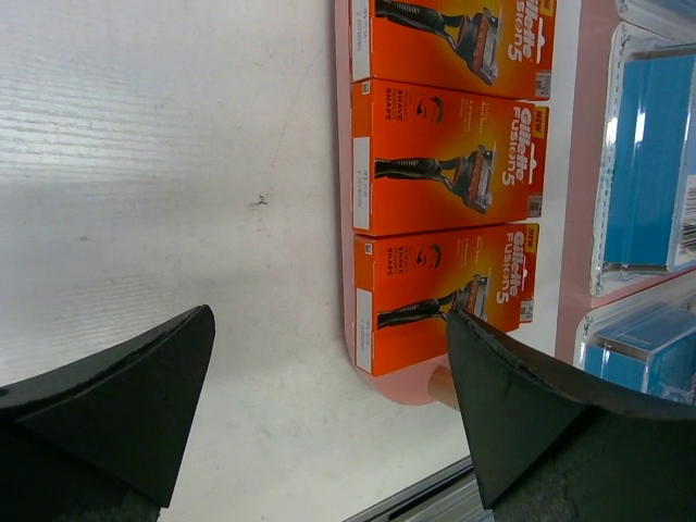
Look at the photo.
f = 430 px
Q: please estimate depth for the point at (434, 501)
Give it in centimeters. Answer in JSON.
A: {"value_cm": 45.7}
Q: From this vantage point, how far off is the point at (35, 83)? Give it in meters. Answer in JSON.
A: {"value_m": 0.211}
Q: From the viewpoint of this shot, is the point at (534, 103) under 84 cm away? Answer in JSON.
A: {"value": true}
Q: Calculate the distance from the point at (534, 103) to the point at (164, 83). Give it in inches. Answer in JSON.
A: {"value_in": 11.8}
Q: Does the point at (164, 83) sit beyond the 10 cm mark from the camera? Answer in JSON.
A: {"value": true}
